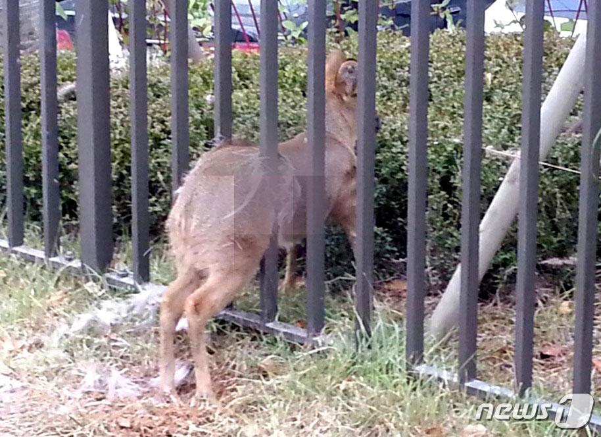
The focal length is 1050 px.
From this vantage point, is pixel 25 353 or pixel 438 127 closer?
pixel 25 353

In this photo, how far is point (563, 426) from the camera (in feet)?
10.7

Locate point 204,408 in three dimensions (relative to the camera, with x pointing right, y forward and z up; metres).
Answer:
(-0.33, 3.60, -0.65)

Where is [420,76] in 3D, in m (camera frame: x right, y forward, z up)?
(0.40, 3.51, 0.48)

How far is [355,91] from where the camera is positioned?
4727 mm

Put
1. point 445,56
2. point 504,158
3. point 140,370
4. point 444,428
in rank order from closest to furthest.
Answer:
point 444,428, point 140,370, point 504,158, point 445,56

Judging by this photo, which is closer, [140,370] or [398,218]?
[140,370]

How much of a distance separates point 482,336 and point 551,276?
70 cm

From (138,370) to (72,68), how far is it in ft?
9.93

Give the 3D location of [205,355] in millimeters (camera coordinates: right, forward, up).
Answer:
(-338, 3738, -488)

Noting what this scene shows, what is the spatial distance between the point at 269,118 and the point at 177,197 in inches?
18.6

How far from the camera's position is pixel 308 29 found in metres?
3.75

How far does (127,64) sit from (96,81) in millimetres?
2199

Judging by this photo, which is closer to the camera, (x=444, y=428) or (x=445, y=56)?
(x=444, y=428)

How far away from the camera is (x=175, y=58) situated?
165 inches

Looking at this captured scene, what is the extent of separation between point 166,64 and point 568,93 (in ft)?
12.0

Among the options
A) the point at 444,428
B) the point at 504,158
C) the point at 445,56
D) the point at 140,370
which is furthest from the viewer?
the point at 445,56

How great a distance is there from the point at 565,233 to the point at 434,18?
516cm

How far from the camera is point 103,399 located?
3736 mm

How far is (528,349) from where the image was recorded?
132 inches

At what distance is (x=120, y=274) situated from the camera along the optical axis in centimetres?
466

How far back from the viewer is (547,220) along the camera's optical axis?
4.69 metres

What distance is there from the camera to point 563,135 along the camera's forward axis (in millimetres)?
4832
